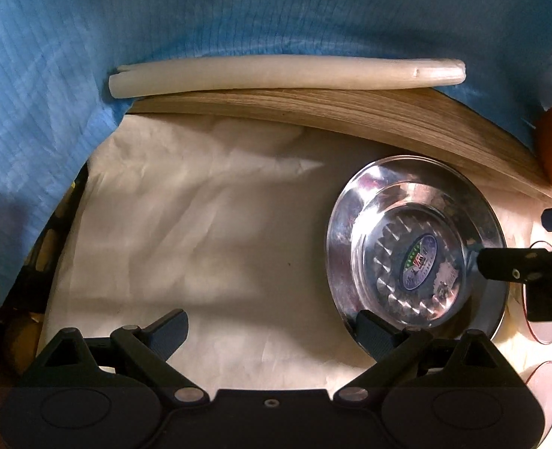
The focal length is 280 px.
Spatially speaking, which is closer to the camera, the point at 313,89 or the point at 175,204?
the point at 313,89

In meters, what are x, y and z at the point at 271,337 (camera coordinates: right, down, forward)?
(-0.003, 0.077, 0.181)

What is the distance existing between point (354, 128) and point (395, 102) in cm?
4.0

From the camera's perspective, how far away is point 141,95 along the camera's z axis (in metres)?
0.168

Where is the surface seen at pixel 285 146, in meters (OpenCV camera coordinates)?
(0.008, -0.066, 0.230)

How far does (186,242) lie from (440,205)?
0.193 meters

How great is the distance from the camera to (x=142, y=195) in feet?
0.679

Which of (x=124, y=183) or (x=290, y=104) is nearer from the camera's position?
(x=290, y=104)

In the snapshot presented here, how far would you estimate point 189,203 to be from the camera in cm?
21.3

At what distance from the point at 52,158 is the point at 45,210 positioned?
35mm

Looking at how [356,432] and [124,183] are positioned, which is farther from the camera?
[124,183]

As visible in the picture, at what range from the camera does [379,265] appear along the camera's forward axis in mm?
181

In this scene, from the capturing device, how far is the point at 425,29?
150 millimetres

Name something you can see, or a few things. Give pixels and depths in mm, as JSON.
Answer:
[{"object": "long white stalk", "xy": [287, 76], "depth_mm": 166}, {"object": "shiny steel bowl", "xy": [415, 246], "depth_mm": 182}, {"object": "creased white cloth", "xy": [201, 227], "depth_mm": 206}]

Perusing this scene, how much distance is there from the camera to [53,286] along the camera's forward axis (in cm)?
16.2

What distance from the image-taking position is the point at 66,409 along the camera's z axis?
0.128 feet

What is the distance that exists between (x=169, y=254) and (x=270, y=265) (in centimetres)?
7.6

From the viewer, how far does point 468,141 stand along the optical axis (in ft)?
0.568
